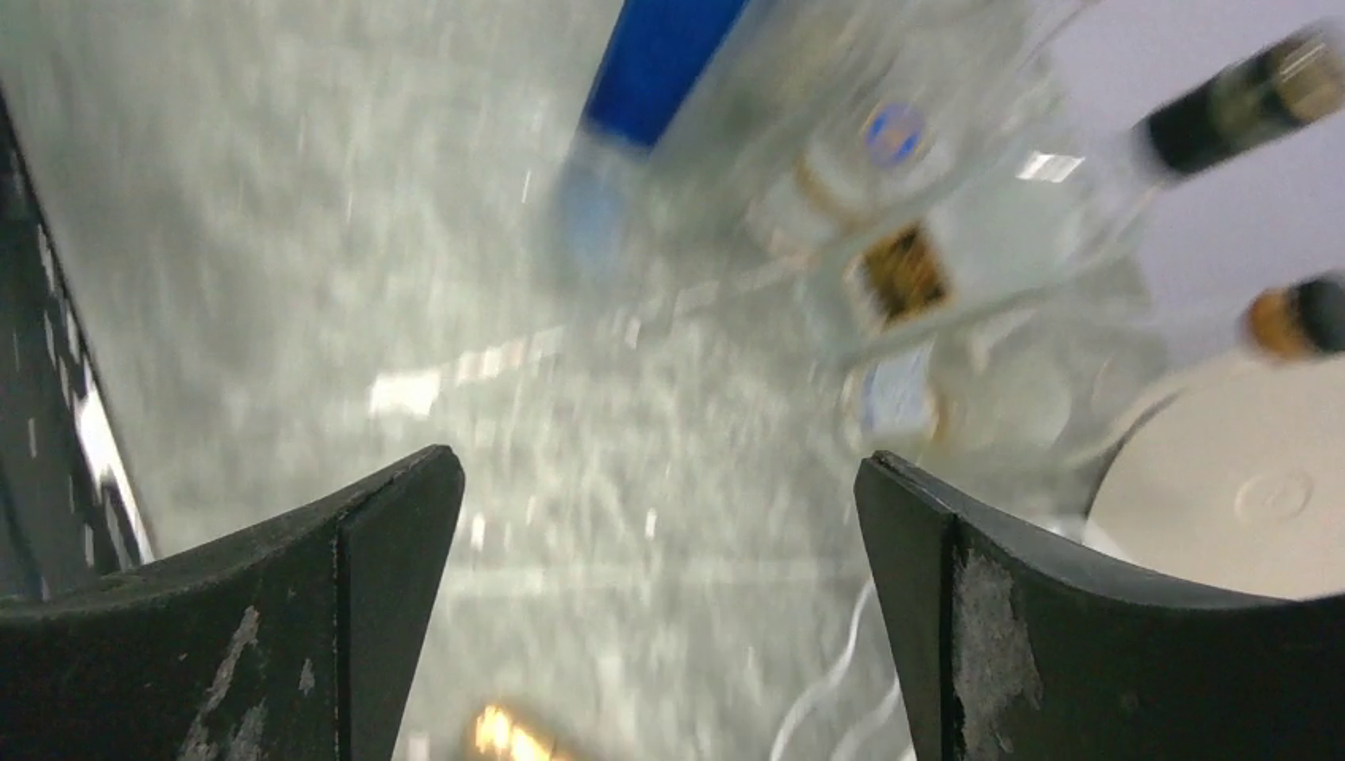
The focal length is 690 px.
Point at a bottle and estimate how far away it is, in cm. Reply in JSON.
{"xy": [960, 257], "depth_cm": 31.9}
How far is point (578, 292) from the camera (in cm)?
40.6
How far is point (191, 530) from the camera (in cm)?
31.9
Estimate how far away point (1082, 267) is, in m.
0.29
